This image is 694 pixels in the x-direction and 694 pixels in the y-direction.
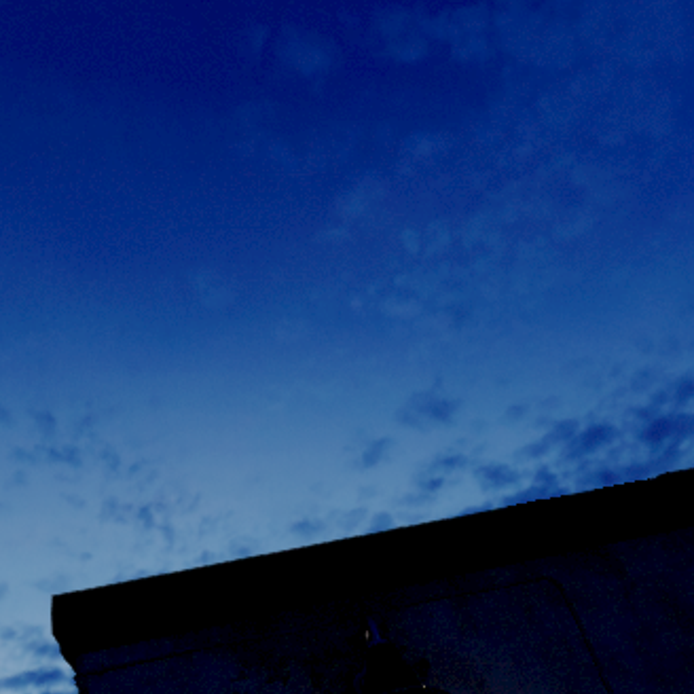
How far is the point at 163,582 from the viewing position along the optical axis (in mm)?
2903

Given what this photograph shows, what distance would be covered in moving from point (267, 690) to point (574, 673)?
4.34ft

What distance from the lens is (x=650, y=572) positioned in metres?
3.19

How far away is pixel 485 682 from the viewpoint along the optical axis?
2767 mm

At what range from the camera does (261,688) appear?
268cm

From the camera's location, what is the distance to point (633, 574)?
3.18 meters

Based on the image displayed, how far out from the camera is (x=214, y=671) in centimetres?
272

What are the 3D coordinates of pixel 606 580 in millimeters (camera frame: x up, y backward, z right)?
(-1140, -3147, 1211)

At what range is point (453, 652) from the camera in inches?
112

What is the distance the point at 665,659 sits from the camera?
2.90 m

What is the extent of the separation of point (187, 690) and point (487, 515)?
5.28 ft

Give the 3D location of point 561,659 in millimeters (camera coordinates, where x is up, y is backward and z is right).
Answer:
(-1397, -2863, 932)

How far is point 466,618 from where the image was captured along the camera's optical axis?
2.96 m

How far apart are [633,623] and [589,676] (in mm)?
353

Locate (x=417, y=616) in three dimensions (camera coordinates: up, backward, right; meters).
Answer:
(-1.26, -2.96, 0.31)
